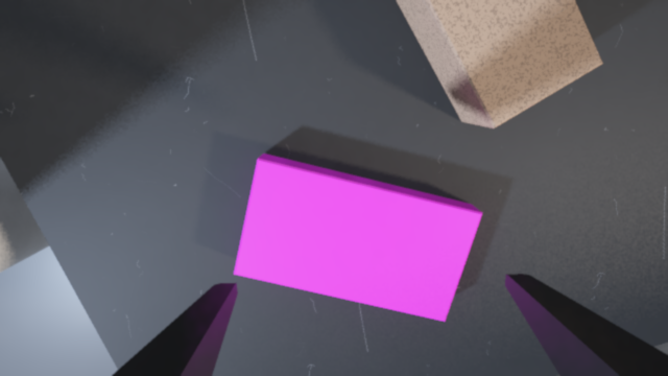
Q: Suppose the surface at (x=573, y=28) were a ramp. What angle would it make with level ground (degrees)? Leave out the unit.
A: 0
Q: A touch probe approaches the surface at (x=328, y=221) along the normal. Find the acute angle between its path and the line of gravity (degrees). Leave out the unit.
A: 0
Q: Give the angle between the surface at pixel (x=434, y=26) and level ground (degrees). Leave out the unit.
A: 89
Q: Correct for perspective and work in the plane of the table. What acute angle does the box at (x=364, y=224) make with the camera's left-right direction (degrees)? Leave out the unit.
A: 14
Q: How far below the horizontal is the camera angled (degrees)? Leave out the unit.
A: 77
